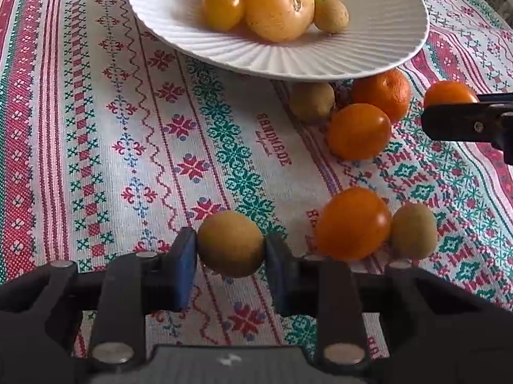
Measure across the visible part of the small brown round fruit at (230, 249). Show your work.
Actual size ≈ 2.5 cm
Opposite edges: (230, 210), (230, 276)
Size in the image = 276 − 210 = 66 px
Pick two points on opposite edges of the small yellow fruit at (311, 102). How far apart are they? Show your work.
Actual size ≈ 2.7 cm
Opposite edges: (289, 102), (334, 102)
Size in the image = 334 − 289 = 45 px
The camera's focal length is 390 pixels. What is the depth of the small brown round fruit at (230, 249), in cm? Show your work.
Depth = focal length × actual size ÷ size in the image = 390 × 2.5 ÷ 66 = 14.8 cm
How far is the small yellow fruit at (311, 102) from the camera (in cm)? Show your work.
Depth = focal length × actual size ÷ size in the image = 390 × 2.7 ÷ 45 = 23.4 cm
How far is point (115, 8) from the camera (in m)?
0.289
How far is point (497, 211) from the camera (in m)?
0.197
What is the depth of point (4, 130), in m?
0.212
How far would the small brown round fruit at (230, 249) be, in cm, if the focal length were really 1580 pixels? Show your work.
Depth = focal length × actual size ÷ size in the image = 1580 × 2.5 ÷ 66 = 59.8 cm
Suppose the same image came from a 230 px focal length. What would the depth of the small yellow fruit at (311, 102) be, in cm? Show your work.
Depth = focal length × actual size ÷ size in the image = 230 × 2.7 ÷ 45 = 13.8 cm
